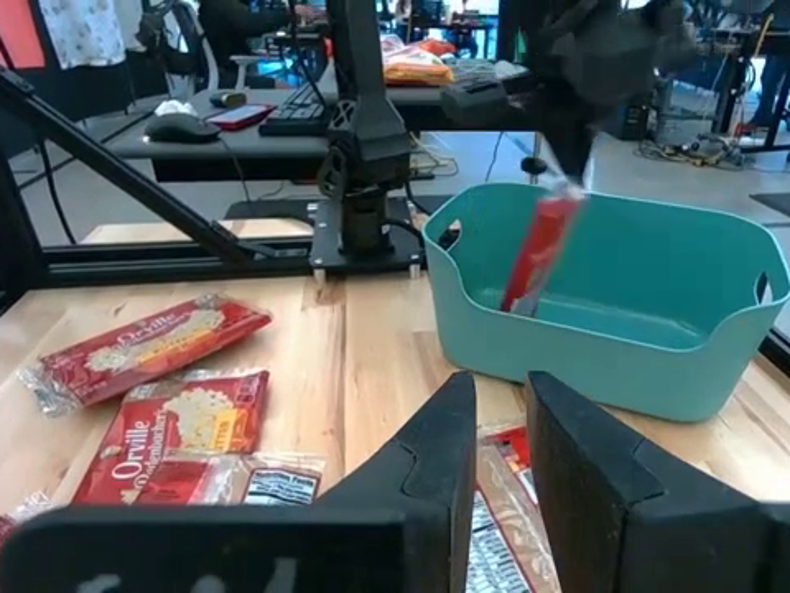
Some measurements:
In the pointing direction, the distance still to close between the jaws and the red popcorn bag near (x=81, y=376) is 26.7 centimetres.
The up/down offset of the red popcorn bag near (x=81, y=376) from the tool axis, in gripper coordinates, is 14.4 centimetres down.
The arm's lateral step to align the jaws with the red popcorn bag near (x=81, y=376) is 30.1 centimetres left.
